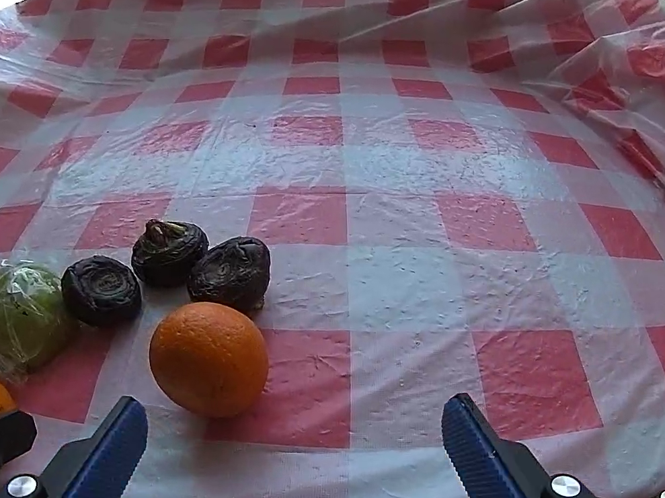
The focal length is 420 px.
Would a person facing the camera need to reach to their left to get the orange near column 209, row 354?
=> no
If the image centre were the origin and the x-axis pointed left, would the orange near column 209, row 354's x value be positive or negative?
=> positive
